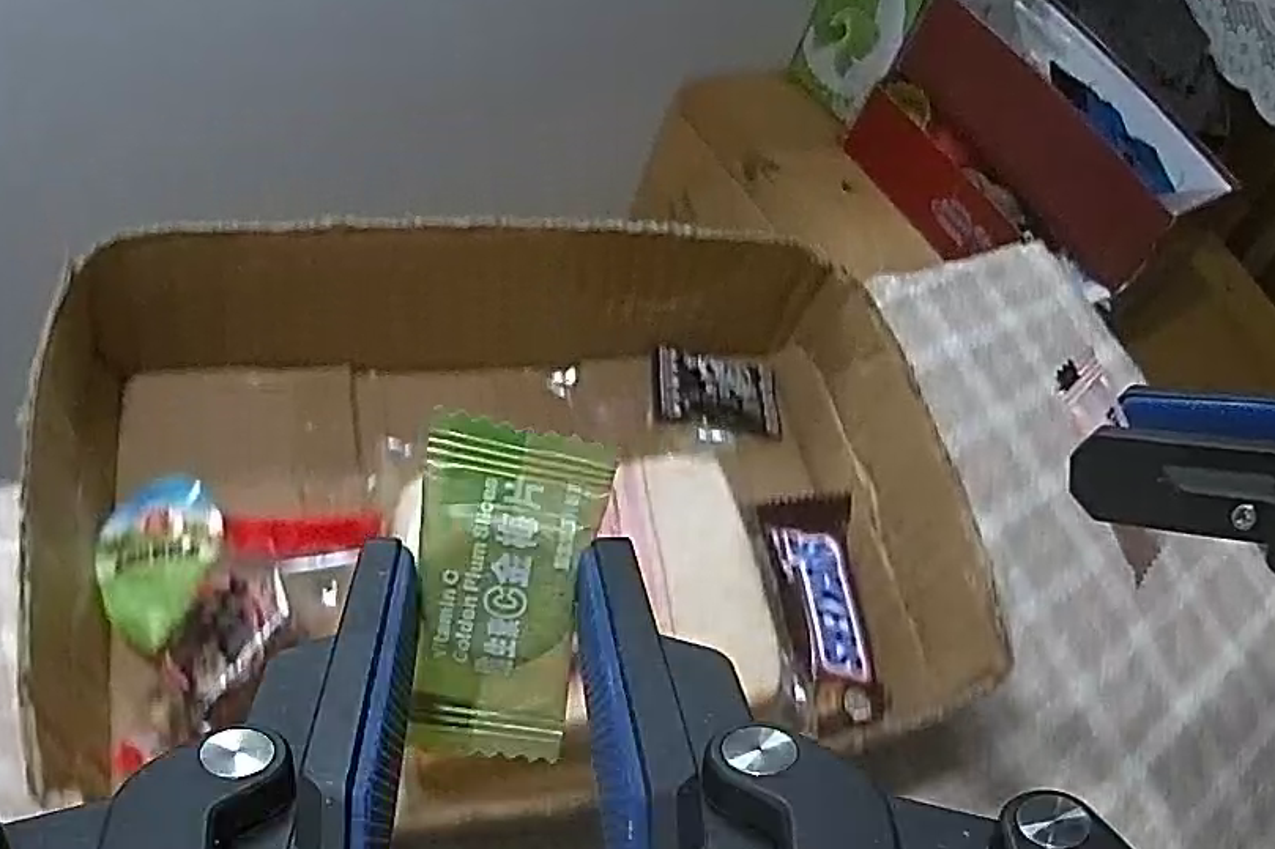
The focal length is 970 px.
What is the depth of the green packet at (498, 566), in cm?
12.8
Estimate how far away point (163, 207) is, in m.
0.755
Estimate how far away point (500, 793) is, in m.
0.234
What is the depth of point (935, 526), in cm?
27.6
